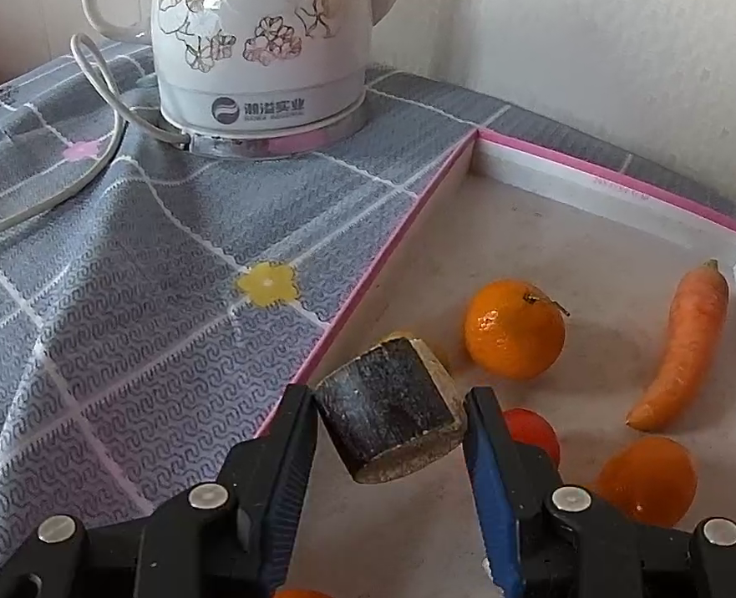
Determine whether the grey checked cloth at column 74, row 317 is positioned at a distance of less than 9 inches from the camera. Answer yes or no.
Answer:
yes
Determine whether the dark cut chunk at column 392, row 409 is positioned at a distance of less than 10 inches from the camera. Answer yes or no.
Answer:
yes
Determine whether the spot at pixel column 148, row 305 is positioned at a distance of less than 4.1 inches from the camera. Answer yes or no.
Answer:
no
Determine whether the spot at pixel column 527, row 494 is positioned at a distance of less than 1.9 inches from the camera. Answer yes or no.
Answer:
no
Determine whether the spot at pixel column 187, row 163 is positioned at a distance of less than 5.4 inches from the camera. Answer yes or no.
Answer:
no
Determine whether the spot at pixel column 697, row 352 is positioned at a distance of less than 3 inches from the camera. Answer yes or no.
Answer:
no
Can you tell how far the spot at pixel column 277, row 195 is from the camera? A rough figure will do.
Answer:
Around 11 inches.
